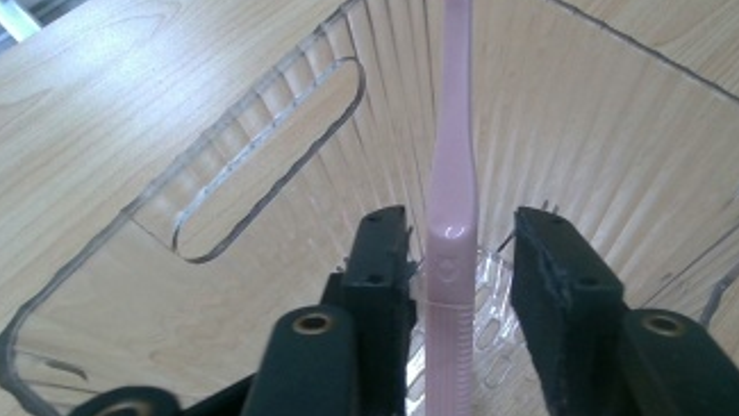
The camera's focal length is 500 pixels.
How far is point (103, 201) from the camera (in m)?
0.22
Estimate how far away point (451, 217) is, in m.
0.10
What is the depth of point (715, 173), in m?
0.10
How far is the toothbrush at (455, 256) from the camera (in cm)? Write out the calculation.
Actual span ≈ 1.0 cm
Edge pixels: (426, 256), (474, 256)
Span in the image = 474 − 426 = 48 px
Depth = focal length × actual span ÷ span in the image = 500 × 1.0 ÷ 48 = 10.4 cm
